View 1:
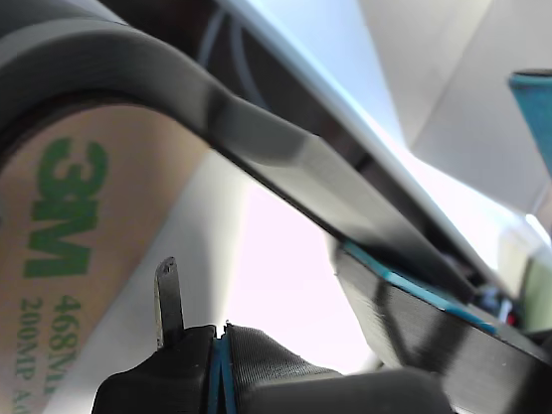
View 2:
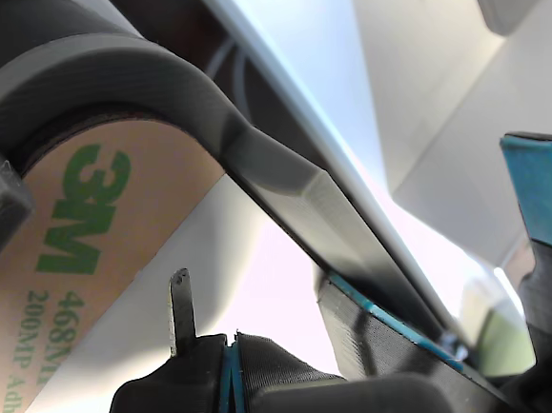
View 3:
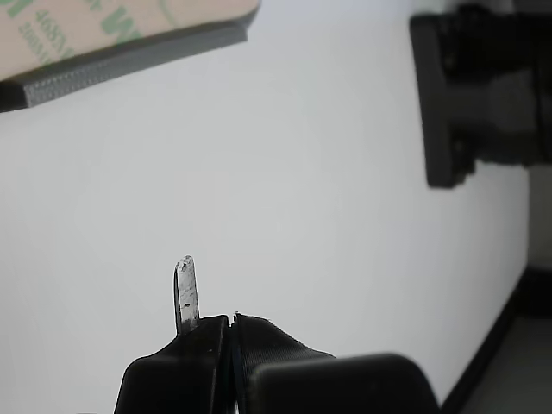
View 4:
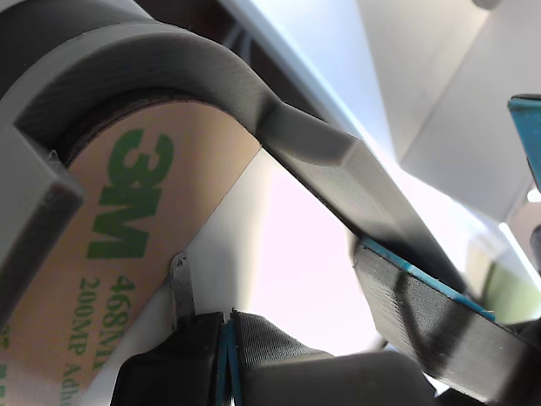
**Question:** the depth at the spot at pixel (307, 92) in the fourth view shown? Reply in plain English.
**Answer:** The depth at the spot at pixel (307, 92) in the fourth view shown is 26.6cm.

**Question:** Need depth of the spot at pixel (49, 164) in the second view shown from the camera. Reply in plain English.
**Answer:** Looking through the camera, the spot at pixel (49, 164) in the second view shown is about 9.4cm away.

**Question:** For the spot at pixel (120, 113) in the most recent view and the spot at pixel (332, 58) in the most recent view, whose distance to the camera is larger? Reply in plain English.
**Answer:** Of the spot at pixel (120, 113) in the most recent view and the spot at pixel (332, 58) in the most recent view, the one sitting further away is the spot at pixel (332, 58) in the most recent view.

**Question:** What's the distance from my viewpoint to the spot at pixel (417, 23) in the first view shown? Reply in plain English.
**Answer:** The z-distance from the camera to the spot at pixel (417, 23) in the first view shown is 29.0cm.

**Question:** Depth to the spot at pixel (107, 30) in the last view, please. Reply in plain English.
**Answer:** The spot at pixel (107, 30) in the last view lies at roughly 9.3cm from the camera.

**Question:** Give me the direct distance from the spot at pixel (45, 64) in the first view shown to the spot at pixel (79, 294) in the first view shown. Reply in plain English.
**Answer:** The real-world distance between the spot at pixel (45, 64) in the first view shown and the spot at pixel (79, 294) in the first view shown is approximately 3.9cm.

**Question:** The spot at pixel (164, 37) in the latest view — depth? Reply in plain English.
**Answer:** Measured from the camera, the spot at pixel (164, 37) in the latest view is 9.4cm away.

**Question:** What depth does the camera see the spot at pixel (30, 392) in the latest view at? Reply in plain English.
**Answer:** Judging by eye, the spot at pixel (30, 392) in the latest view is 9.8cm from the camera.

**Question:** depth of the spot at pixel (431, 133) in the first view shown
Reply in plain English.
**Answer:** The depth at the spot at pixel (431, 133) in the first view shown is 32.3cm.

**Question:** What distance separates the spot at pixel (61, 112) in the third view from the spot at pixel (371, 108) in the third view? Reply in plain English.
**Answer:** Straight-line distance, the spot at pixel (61, 112) in the third view to the spot at pixel (371, 108) in the third view: 19.3cm.

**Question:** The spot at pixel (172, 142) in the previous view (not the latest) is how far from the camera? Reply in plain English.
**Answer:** From where the picture was taken, the spot at pixel (172, 142) in the previous view (not the latest) is about 20.4cm away.

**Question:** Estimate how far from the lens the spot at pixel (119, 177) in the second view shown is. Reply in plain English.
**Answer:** The spot at pixel (119, 177) in the second view shown is at a depth of 10.4cm.

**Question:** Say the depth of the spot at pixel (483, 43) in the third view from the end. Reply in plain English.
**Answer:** The spot at pixel (483, 43) in the third view from the end sits 32.1cm from the camera.

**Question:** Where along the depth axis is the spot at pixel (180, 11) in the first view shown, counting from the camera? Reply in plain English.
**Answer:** Along the camera's viewing axis, the spot at pixel (180, 11) in the first view shown is 21.9cm out.

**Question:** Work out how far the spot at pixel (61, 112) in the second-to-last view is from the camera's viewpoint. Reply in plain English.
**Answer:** The photo places the spot at pixel (61, 112) in the second-to-last view at a depth of 16.4cm.

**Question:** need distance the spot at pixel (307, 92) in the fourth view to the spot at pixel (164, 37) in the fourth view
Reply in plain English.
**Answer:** distance from the spot at pixel (307, 92) in the fourth view to the spot at pixel (164, 37) in the fourth view is roughly 17.6cm

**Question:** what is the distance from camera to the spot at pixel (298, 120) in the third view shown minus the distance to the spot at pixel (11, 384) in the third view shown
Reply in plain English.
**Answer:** Measured from the camera, the spot at pixel (298, 120) in the third view shown sits behind the spot at pixel (11, 384) in the third view shown by 10.8cm.

